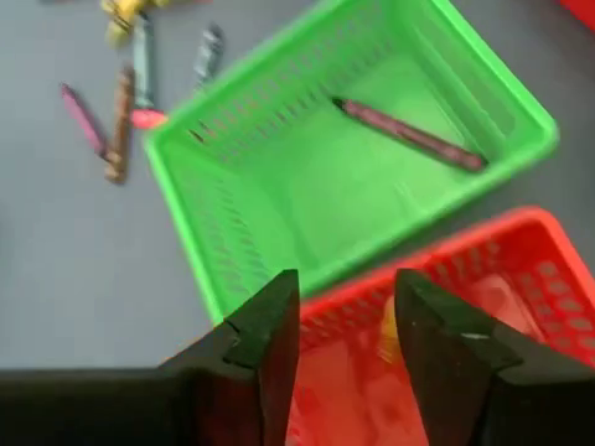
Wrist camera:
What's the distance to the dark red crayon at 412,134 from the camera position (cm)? 20.5cm
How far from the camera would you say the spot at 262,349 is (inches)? 2.5in
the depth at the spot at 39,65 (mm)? 349mm
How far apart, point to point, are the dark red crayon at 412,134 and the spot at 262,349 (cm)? 16.9cm
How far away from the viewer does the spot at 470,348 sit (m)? 0.065m
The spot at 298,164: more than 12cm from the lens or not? Yes
